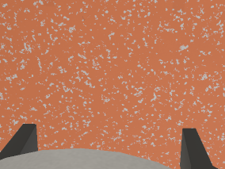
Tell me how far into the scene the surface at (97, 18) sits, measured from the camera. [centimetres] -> Depth: 19.4 centimetres.
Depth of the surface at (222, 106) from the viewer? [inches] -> Its depth is about 8.1 inches.
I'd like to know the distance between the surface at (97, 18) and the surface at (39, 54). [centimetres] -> They're about 3.9 centimetres apart.
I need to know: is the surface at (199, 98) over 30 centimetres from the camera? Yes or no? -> no
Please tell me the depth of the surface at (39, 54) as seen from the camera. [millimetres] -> 205 millimetres from the camera.
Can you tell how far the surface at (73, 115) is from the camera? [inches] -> Maybe 8.6 inches.
